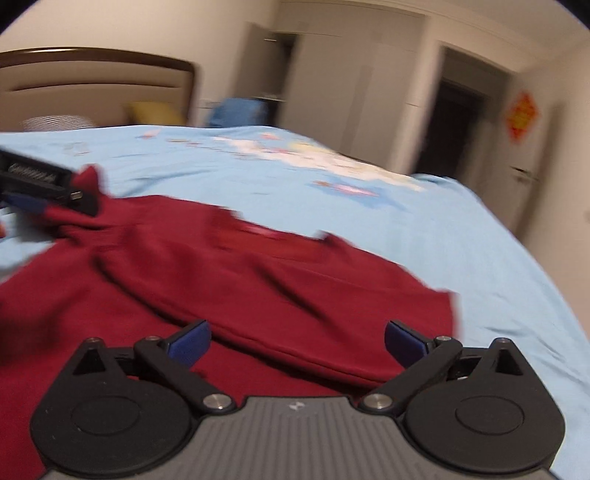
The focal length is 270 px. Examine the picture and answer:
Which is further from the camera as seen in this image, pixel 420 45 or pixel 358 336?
pixel 420 45

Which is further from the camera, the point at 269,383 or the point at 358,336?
the point at 358,336

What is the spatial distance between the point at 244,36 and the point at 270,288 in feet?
10.75

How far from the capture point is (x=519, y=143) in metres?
1.60

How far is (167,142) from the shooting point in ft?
2.89

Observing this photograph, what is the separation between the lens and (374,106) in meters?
2.46

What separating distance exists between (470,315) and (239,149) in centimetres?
94.5

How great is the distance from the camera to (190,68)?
1.79 m

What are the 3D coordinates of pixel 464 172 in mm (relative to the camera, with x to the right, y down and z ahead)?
(2559, -1271, 3516)

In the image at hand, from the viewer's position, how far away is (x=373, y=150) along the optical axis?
264.6 cm

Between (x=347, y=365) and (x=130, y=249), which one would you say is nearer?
(x=347, y=365)

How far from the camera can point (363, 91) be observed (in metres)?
2.44

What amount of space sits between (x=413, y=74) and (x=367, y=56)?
520 millimetres

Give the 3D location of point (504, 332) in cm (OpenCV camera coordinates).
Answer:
(25.7, 9.7, 26.0)

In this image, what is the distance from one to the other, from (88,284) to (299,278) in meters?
0.19

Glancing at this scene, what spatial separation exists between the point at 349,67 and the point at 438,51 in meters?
1.00

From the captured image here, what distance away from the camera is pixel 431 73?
2102 millimetres

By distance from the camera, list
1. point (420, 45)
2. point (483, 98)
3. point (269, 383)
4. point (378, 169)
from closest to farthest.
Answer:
1. point (269, 383)
2. point (378, 169)
3. point (420, 45)
4. point (483, 98)

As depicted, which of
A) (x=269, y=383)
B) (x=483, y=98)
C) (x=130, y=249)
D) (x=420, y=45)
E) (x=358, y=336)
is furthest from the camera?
(x=483, y=98)

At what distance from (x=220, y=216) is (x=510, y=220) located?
2.19 m

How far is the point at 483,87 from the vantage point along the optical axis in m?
2.55

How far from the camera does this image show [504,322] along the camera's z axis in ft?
0.91

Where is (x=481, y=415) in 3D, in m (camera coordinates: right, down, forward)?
(0.041, 0.036, 0.043)
